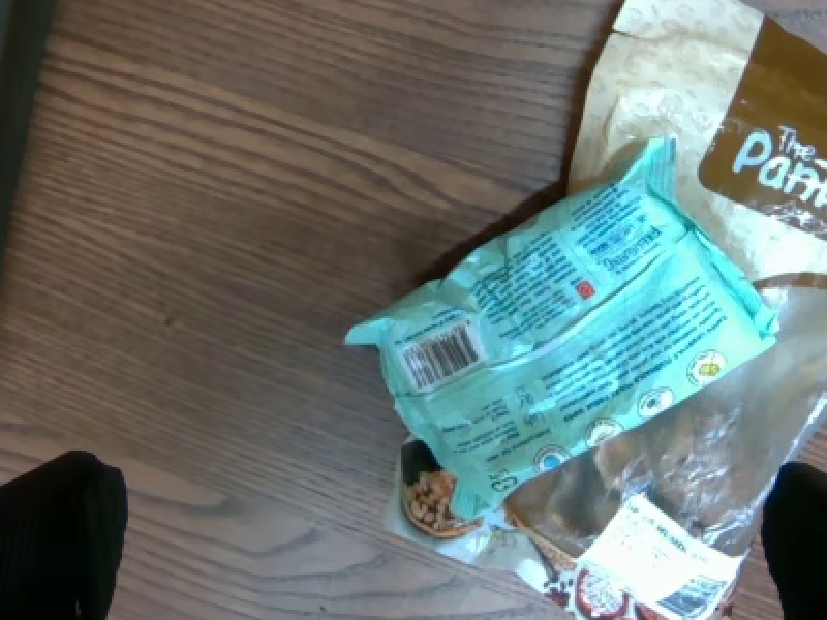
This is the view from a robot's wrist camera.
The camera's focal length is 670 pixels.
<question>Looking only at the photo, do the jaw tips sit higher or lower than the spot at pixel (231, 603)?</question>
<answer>In the photo, the jaw tips appear higher than the spot at pixel (231, 603).</answer>
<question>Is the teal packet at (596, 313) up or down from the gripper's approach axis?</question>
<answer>Move the gripper down.</answer>
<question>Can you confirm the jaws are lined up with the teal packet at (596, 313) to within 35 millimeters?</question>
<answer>no</answer>
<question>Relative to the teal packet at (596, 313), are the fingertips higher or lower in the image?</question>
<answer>In the image, the fingertips appear lower than the teal packet at (596, 313).</answer>
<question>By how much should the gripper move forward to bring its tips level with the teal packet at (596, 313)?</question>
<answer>Estimated 114 millimeters.</answer>
